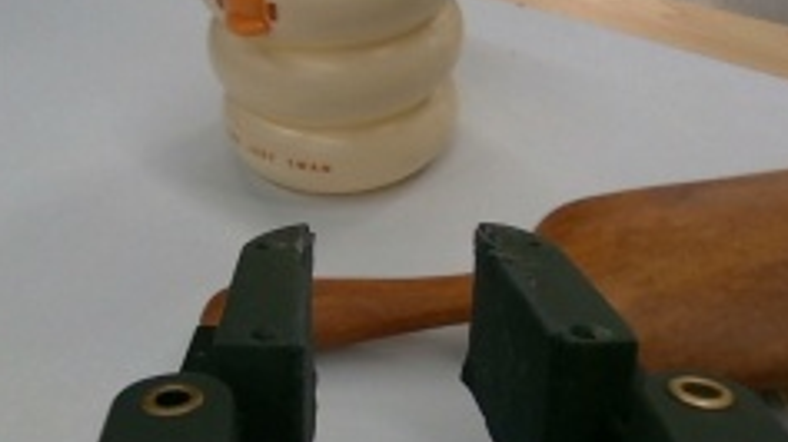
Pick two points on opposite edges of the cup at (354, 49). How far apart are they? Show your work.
True size ≈ 9.4 cm
Edges: (211, 49), (457, 49)
Size in the image = 457 - 211 = 246 px
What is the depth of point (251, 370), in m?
0.078
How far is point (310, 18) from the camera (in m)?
0.242
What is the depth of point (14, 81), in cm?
39.0
